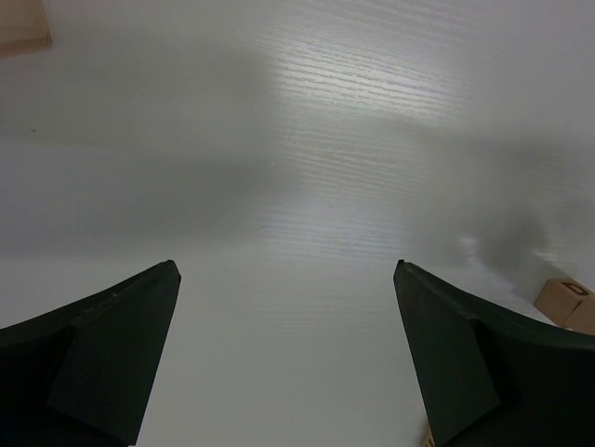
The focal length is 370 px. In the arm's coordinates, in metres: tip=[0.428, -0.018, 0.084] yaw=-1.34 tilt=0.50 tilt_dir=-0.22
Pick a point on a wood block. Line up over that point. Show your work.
Wood block: at (23, 23)
Going straight down, the gripper lands at: (259, 205)
Offset right in the picture ≈ -0.095 m
Offset up in the picture ≈ 0.093 m
Picture right, in the arm's axes = (cos(yaw), sin(yaw)) = (cos(-1.34), sin(-1.34)) = (0.229, -0.973)
Picture up, in the arm's axes = (-sin(yaw), cos(yaw)) = (0.973, 0.229)
Move = offset right × picture right + offset up × picture up = -0.095 × (0.229, -0.973) + 0.093 × (0.973, 0.229) = (0.069, 0.114) m
Target = tip + move = (0.428, -0.018) + (0.069, 0.114) = (0.497, 0.096) m
Distance to move = √(0.069² + 0.114²) = 0.133 m
Already lined up (within 0.02 m)? 0.133 ≥ 0.02, so no
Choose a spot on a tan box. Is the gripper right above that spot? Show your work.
Tan box: at (564, 300)
Going straight down, the gripper lands at: (259, 205)
Offset right in the picture ≈ 0.243 m
Offset up in the picture ≈ -0.102 m
Picture right, in the arm's axes = (cos(yaw), sin(yaw)) = (cos(-1.34), sin(-1.34)) = (0.229, -0.973)
Picture up, in the arm's axes = (-sin(yaw), cos(yaw)) = (0.973, 0.229)
Move = offset right × picture right + offset up × picture up = 0.243 × (0.229, -0.973) + (-0.102) × (0.973, 0.229) = (-0.044, -0.260) m
Target = tip + move = (0.428, -0.018) + (-0.044, -0.260) = (0.384, -0.278) m
Distance to move = √((-0.044)² + (-0.260)²) = 0.264 m
Lined up (within 0.02 m)? 0.264 ≥ 0.02, so no
